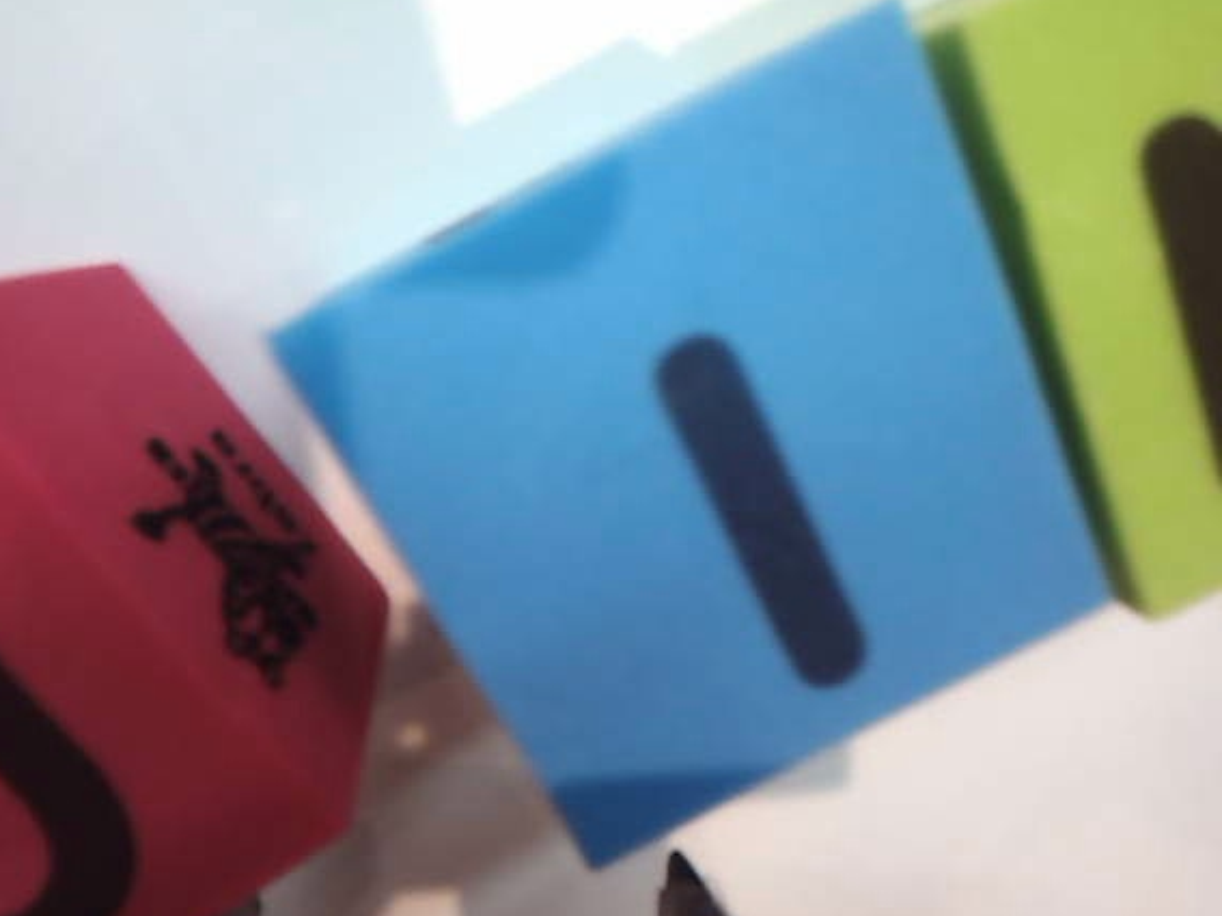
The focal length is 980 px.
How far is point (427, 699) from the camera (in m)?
0.128
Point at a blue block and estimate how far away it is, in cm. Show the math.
Pixel: (692, 427)
Endpoints: (429, 596), (1006, 294)
Span in pixels = √((1006 - 429)² + (596 - 294)²) = 651 px
Physical span ≈ 4.6 cm
Depth = focal length · physical span / span in pixels = 980 · 4.6 / 651 = 6.9 cm
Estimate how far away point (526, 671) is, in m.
0.073
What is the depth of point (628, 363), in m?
0.068
